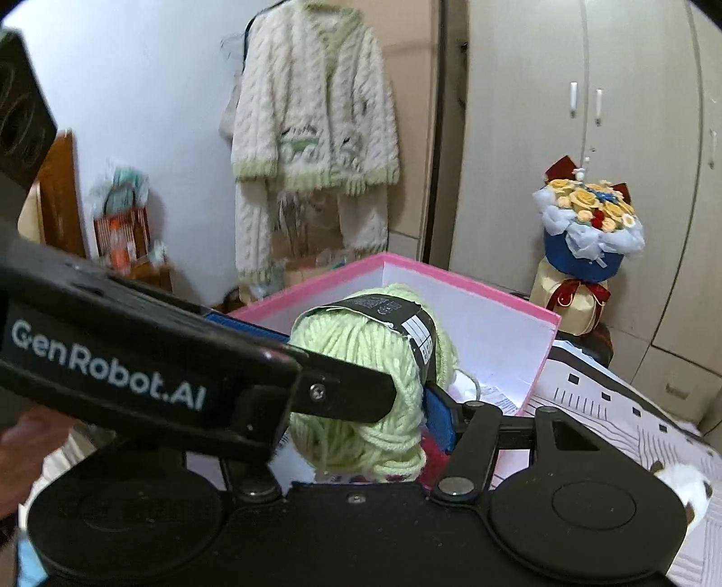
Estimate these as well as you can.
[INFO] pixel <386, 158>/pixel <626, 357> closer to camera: Pixel <626, 357>.
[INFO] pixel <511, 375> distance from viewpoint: 307 mm.
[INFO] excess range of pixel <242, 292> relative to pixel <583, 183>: 946 mm.
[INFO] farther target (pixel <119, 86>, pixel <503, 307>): Pixel <119, 86>.
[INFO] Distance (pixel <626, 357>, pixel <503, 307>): 833 mm.
